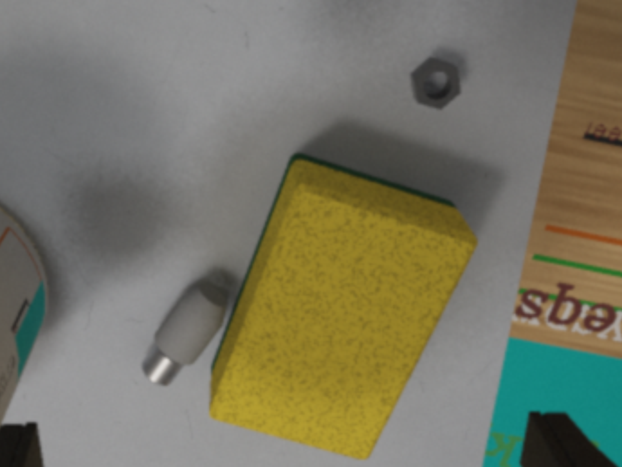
Compute the depth of the sponge at [336, 307] in camera coordinates. I need it in meters.
0.246 m
What's the distance to the plug at [184, 334] from the camera position? I need it in meters.
0.261 m
For this image, determine the depth of the nut at [440, 96]. I need it in meters.
0.249 m
quick q: the surface at [386, 47] under 0.2 m from the cam? Return a boolean.
false
